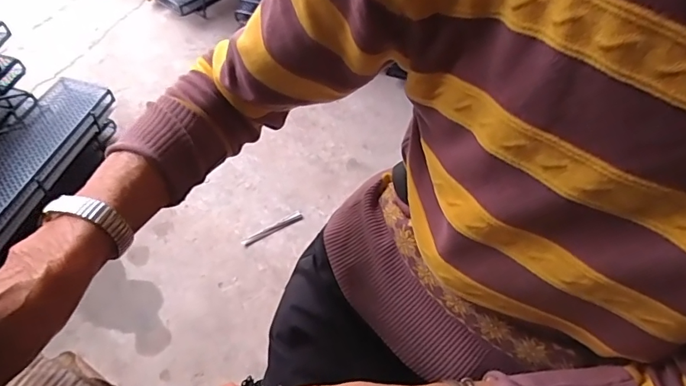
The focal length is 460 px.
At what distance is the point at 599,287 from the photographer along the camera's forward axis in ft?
0.842

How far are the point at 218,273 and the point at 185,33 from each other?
0.924 metres

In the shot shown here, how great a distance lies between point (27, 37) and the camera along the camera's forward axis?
1.499 meters

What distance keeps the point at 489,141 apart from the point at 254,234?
0.964 m

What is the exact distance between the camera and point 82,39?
1.520m

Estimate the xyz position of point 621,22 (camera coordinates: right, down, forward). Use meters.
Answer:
(0.103, -0.063, 0.168)

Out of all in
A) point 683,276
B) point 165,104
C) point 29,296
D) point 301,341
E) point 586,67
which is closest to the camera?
point 586,67

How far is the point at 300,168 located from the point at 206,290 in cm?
41.8

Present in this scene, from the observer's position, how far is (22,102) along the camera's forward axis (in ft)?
3.765

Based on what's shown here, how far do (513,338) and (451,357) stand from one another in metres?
0.061

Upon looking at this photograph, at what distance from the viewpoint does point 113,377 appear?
0.940 meters

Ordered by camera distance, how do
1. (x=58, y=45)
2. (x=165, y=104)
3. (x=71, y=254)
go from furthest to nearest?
(x=58, y=45)
(x=165, y=104)
(x=71, y=254)

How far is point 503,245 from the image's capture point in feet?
0.942

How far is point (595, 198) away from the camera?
0.222 meters

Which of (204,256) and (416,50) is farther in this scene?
(204,256)

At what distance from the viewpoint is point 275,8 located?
296mm

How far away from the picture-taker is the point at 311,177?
127.7 centimetres

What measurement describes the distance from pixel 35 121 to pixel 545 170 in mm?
1275

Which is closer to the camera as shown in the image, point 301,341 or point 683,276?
point 683,276

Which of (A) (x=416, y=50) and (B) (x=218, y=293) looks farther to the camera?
(B) (x=218, y=293)

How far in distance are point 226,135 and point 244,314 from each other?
28.95 inches

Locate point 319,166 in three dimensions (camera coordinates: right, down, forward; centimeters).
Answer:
(-6.6, -7.5, 129.5)

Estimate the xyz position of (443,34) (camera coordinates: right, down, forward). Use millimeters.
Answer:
(53, -84, 242)
